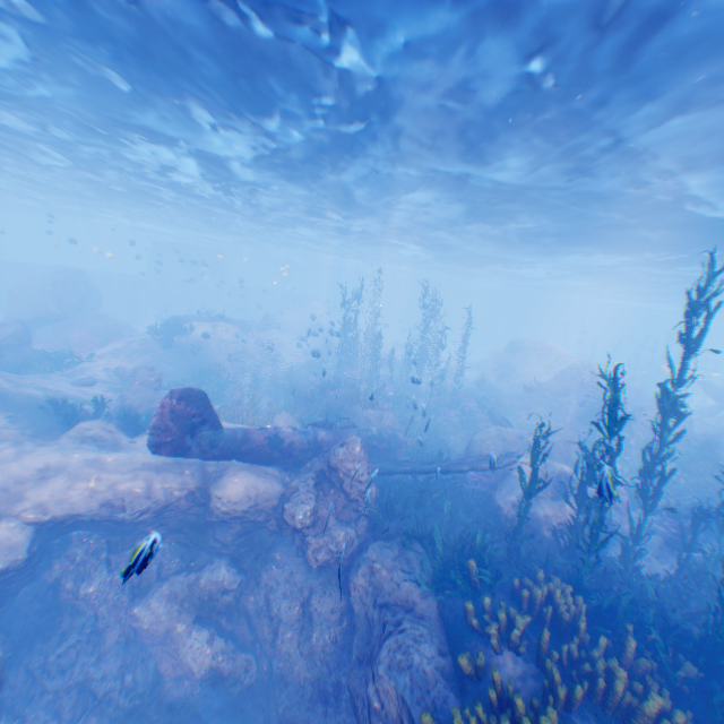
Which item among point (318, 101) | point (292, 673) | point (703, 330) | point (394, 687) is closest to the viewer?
point (394, 687)

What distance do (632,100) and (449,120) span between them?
4973 millimetres

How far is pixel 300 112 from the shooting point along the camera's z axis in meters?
12.7

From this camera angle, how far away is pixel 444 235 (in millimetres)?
29172

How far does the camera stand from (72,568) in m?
10.3

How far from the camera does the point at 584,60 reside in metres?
8.47

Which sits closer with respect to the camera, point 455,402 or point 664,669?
point 664,669

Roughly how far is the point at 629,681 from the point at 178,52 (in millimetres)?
17966

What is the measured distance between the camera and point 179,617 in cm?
1028

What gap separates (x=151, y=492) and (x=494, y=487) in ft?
36.9

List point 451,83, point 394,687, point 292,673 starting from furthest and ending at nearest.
point 451,83 → point 292,673 → point 394,687

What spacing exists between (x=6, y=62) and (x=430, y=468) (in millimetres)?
19563

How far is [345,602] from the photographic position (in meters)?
9.53

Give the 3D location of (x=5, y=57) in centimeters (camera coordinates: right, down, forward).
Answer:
(-1170, -999, 1187)

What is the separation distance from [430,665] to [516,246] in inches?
1152

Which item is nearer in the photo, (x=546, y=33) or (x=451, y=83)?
(x=546, y=33)

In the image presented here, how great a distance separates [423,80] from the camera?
32.9ft

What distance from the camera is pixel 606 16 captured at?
723cm

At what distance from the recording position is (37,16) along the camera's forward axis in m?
9.63

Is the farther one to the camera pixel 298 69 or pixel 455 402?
pixel 455 402

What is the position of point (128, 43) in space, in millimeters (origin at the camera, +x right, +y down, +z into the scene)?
(-6609, -9010, 10242)

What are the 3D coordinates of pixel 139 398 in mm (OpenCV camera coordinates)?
(-9863, 1631, 16062)

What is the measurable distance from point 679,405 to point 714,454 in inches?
491
